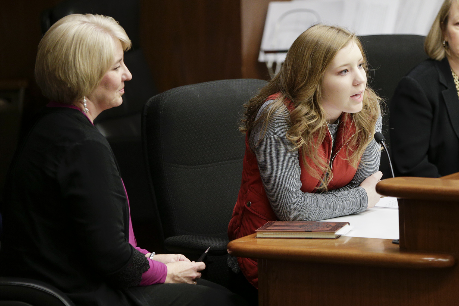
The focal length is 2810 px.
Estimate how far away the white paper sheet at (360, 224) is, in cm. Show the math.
Edges: (319, 220), (399, 225)
Physical size across the view ≈ 16.7 cm
Size in pixels = √((399 − 319)² + (225 − 220)²) = 80 px
Depth = focal length × physical size / size in pixels = 2810 × 16.7 / 80 = 586.6 cm
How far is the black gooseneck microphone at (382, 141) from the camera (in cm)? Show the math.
Edges: (374, 133), (394, 177)
Physical size across the view ≈ 10.1 cm
Size in pixels = √((394 − 374)² + (177 − 133)²) = 48 px
Depth = focal length × physical size / size in pixels = 2810 × 10.1 / 48 = 591.3 cm
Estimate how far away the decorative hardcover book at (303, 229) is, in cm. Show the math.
Edges: (257, 229), (350, 230)
Physical size across the view ≈ 19.3 cm
Size in pixels = √((350 − 257)² + (230 − 229)²) = 93 px
Depth = focal length × physical size / size in pixels = 2810 × 19.3 / 93 = 583.2 cm
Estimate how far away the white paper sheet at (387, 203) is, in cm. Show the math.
Edges: (374, 205), (398, 207)
Physical size across the view ≈ 5.1 cm
Size in pixels = √((398 − 374)² + (207 − 205)²) = 24 px
Depth = focal length × physical size / size in pixels = 2810 × 5.1 / 24 = 597.1 cm
